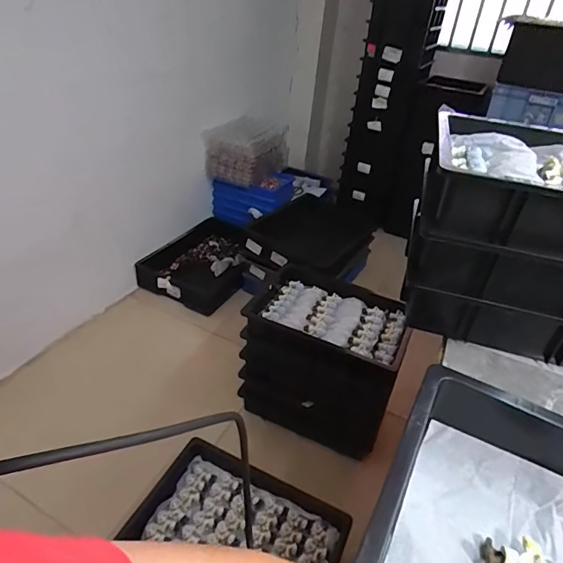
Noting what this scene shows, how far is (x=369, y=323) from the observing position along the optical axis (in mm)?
1309

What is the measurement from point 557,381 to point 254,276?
1792 mm

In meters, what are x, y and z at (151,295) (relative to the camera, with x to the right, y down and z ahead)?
(-0.685, 0.073, 2.256)

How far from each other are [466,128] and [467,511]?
23.61 inches

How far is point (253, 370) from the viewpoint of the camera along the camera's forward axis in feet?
4.583

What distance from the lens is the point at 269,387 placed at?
1371 mm

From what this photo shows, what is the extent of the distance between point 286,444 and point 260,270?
107.3 centimetres

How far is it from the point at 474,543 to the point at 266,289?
111.4cm

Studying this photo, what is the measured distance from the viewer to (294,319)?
1.335m

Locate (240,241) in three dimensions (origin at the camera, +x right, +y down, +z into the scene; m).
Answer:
(-0.281, -0.271, 2.931)

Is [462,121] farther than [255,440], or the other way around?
[255,440]

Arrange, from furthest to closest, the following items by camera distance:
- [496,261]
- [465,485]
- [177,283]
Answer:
1. [177,283]
2. [496,261]
3. [465,485]

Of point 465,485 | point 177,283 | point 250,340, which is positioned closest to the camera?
point 465,485

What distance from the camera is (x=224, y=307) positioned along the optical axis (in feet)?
7.130

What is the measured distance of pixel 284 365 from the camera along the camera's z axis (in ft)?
4.299

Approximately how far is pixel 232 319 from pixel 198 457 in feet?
2.957

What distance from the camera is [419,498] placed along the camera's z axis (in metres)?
0.425

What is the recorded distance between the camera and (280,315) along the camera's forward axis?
1.349 m

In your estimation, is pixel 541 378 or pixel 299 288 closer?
pixel 541 378

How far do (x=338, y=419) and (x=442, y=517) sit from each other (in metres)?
0.870

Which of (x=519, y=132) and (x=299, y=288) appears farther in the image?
(x=299, y=288)

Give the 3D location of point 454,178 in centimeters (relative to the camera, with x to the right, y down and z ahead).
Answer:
(20.7, -12.3, 50.8)

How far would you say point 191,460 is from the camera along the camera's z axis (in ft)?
3.800
